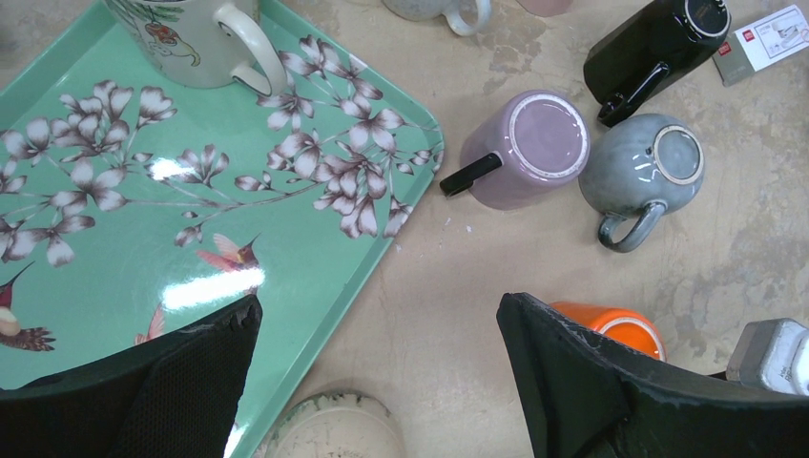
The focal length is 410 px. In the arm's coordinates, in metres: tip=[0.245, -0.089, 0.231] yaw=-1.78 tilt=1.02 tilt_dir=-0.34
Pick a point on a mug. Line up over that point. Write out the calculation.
Mug: at (527, 150)
Going straight down, the gripper lands at: (348, 305)
Offset right in the image ~ 0.129 m
Offset up in the image ~ 0.119 m
Image right, in the arm's axes = (cos(yaw), sin(yaw)) = (cos(-1.78), sin(-1.78)) = (-0.208, -0.978)
Image up, in the arm's axes = (-sin(yaw), cos(yaw)) = (0.978, -0.208)
Move = offset right * image right + offset up * image up = 0.129 * (-0.208, -0.978) + 0.119 * (0.978, -0.208) = (0.090, -0.151) m
Target = tip + move = (0.245, -0.089) + (0.090, -0.151) = (0.335, -0.240) m
Distance to move = sqrt(0.090**2 + (-0.151)**2) = 0.176 m
Lined up before moving (within 0.02 m)? 0.176 >= 0.02, so no
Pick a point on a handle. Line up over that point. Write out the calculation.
Handle: at (234, 24)
Going straight down, the gripper lands at: (348, 305)
Offset right in the image ~ -0.086 m
Offset up in the image ~ 0.180 m
Image right, in the arm's axes = (cos(yaw), sin(yaw)) = (cos(-1.78), sin(-1.78)) = (-0.208, -0.978)
Image up, in the arm's axes = (-sin(yaw), cos(yaw)) = (0.978, -0.208)
Move = offset right * image right + offset up * image up = -0.086 * (-0.208, -0.978) + 0.180 * (0.978, -0.208) = (0.194, 0.047) m
Target = tip + move = (0.245, -0.089) + (0.194, 0.047) = (0.439, -0.042) m
Distance to move = sqrt(0.194**2 + 0.047**2) = 0.200 m
Lined up before moving (within 0.02 m)? 0.200 >= 0.02, so no
